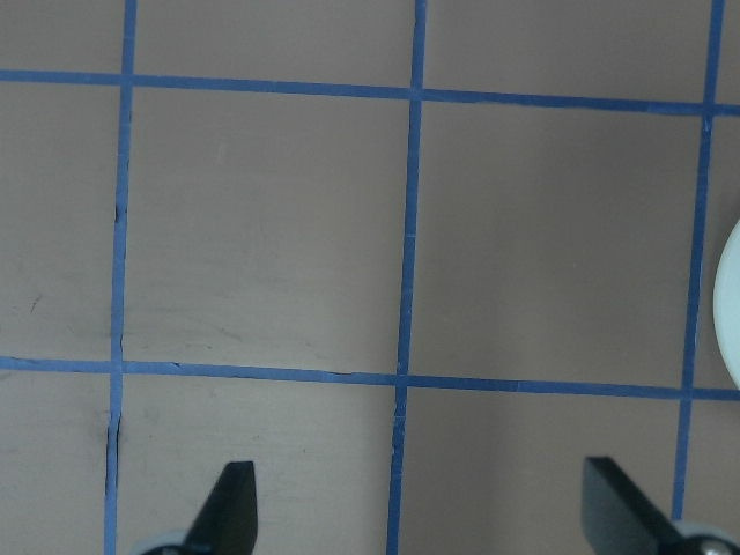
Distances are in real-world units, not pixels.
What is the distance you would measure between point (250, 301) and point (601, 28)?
14.56 inches

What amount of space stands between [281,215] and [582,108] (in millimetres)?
265

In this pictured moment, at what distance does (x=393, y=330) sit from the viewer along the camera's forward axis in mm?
450

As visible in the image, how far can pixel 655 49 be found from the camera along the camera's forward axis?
0.44 metres

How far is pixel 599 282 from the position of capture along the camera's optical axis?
0.45 meters

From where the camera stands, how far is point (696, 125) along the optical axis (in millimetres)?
444

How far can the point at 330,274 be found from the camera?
0.45m

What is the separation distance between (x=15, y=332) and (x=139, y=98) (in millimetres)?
223

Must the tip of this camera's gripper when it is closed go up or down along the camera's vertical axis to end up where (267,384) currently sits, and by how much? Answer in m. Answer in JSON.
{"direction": "down", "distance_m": 0.033}

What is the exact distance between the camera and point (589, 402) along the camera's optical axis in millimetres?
451

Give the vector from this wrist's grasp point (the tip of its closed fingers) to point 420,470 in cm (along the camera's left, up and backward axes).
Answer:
(-2.7, -10.6, -29.3)

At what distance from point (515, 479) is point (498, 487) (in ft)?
0.05

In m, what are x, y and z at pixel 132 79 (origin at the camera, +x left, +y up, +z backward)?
(0.202, 0.164, -0.444)

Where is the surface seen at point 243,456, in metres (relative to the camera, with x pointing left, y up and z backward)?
(0.112, -0.152, -0.454)

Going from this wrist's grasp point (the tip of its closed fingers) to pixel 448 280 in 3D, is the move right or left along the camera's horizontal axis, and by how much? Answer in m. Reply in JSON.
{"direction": "right", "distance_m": 0.049}

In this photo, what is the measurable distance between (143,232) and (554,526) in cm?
42.7

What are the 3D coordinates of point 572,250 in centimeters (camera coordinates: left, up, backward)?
(-16.6, 2.2, -44.7)

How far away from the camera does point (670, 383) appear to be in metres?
0.45

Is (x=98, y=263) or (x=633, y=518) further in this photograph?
(x=98, y=263)

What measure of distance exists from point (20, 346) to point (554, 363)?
45.1 cm

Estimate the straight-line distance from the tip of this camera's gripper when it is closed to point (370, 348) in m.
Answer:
0.29

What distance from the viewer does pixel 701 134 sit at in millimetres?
444

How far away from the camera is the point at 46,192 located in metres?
0.45

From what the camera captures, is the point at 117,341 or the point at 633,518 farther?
the point at 117,341
